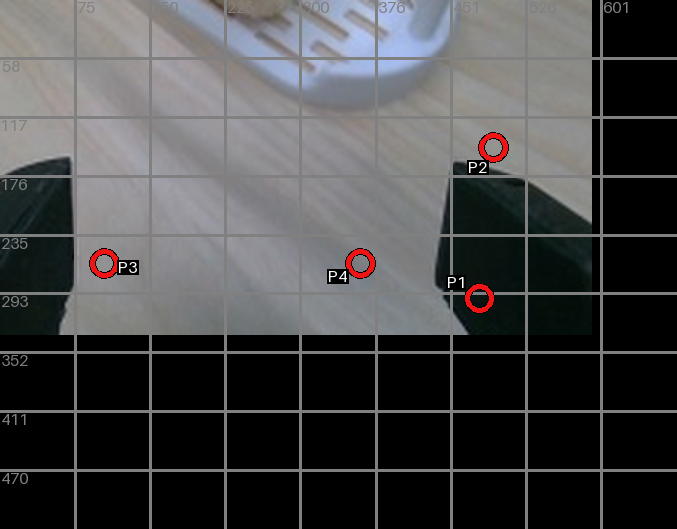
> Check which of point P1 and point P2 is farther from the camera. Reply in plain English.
My answer is point P2.
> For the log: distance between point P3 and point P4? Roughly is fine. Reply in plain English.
About 0.07 meters apart.
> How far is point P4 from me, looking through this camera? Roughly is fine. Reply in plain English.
0.16 meters.
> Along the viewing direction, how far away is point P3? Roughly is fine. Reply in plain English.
Roughly 0.14 meters from the viewpoint.
